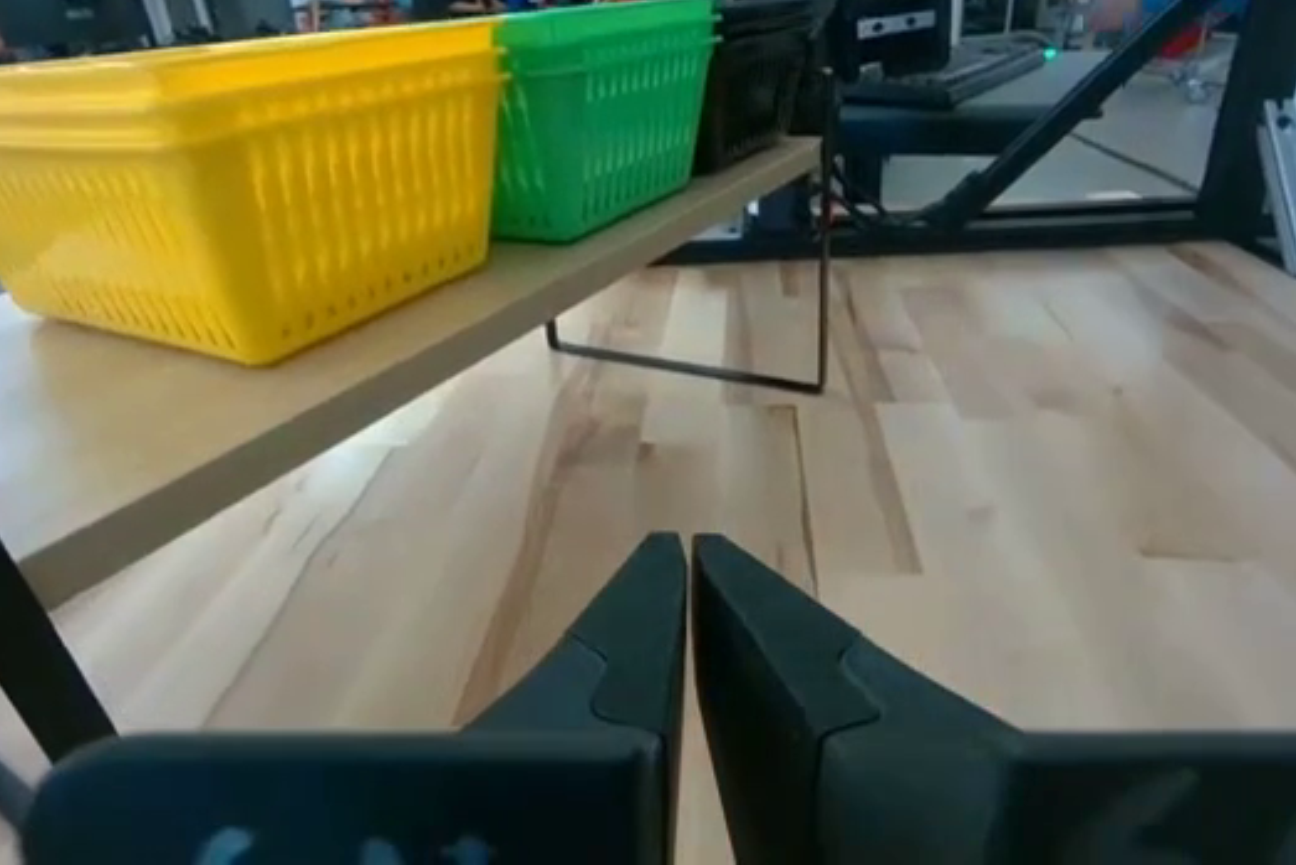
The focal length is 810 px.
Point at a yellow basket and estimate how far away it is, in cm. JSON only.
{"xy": [214, 197], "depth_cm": 19.0}
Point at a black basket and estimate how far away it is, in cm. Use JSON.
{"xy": [764, 30], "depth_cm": 38.5}
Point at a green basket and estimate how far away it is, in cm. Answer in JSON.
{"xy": [598, 117], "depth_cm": 28.5}
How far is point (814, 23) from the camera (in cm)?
43.0
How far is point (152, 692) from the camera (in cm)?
29.0
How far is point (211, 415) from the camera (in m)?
0.191
